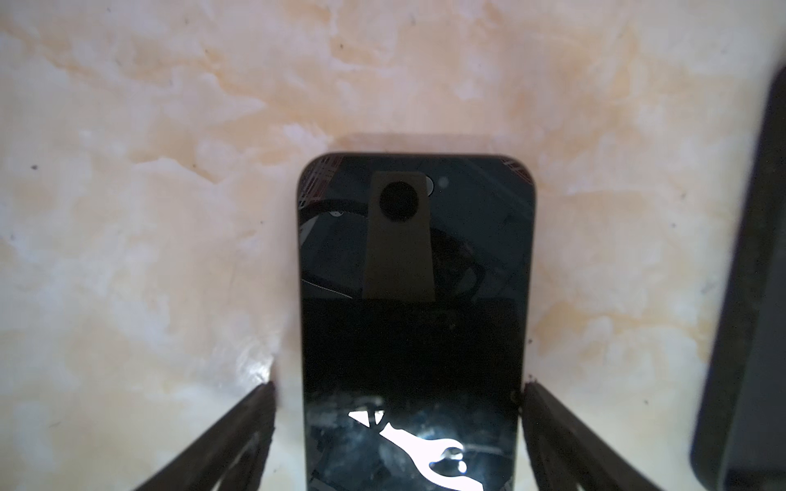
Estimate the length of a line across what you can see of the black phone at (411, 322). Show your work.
Real span ≈ 7.2 cm
Opposite edges: (302, 322), (525, 322)
Span in the image = 525 - 302 = 223 px
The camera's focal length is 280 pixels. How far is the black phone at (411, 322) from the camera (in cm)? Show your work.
Distance = focal length * real span / span in the image = 280 * 7.2 / 223 = 9.0 cm
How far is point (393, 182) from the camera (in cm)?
8.4
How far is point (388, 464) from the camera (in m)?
0.094
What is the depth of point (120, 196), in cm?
8.9
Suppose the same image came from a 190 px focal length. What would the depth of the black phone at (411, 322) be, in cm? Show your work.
Distance = focal length * real span / span in the image = 190 * 7.2 / 223 = 6.1 cm
